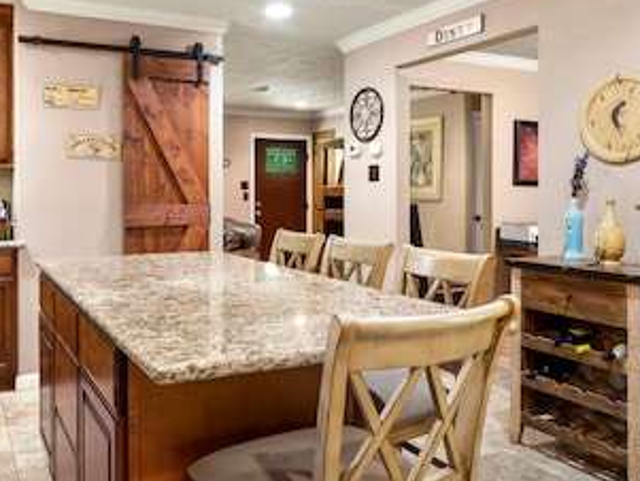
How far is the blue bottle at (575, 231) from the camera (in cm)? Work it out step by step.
Edges: (575, 194), (574, 260)
Real size ≈ 31.8 cm
Apparent size = √((575 - 574)² + (260 - 194)²) = 66 px
Focal length ≈ 620 px
Distance = focal length · real size / apparent size = 620 · 31.8 / 66 = 298.7 cm
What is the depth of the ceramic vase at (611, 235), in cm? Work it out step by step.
Edges: (610, 199), (609, 263)
Real size ≈ 28.8 cm
Apparent size = √((610 - 609)² + (263 - 199)²) = 64 px
Distance = focal length · real size / apparent size = 620 · 28.8 / 64 = 279.0 cm
